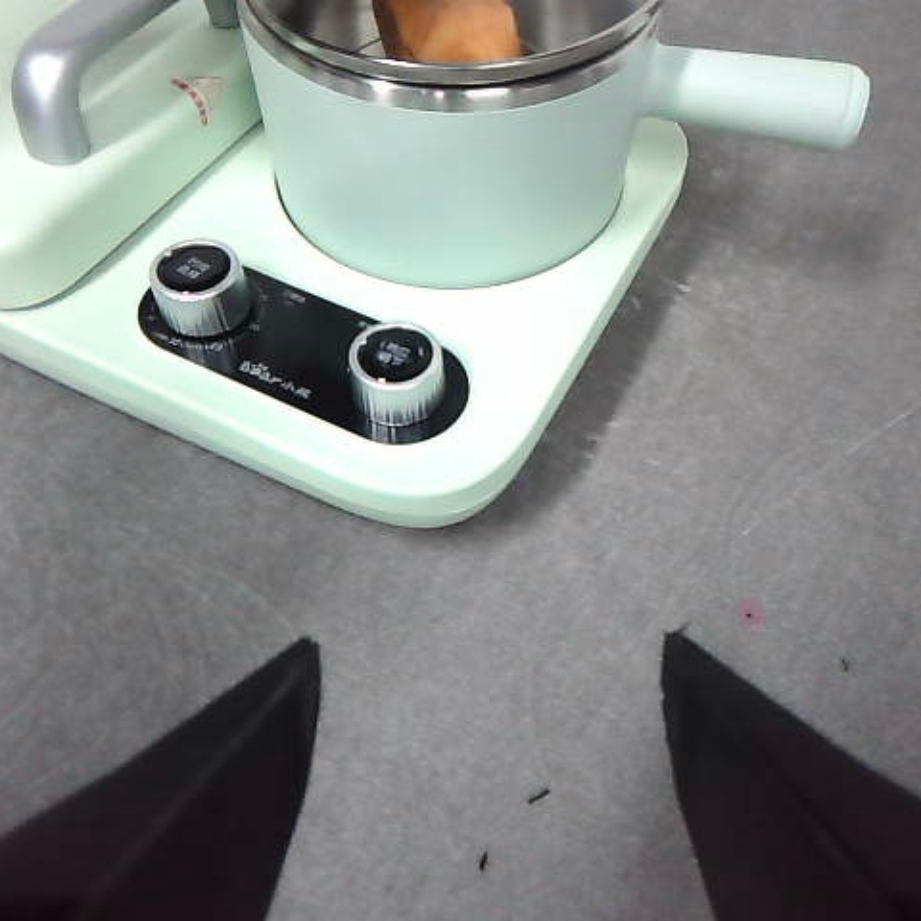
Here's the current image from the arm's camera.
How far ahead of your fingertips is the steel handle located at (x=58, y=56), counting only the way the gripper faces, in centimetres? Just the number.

23.9

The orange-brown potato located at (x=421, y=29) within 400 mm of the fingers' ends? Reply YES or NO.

YES

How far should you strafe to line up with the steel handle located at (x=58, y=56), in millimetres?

left by 155

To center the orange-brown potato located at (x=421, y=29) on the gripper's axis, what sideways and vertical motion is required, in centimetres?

left by 2.5 and up by 10.3

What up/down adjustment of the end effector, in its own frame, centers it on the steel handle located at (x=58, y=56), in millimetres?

up by 94

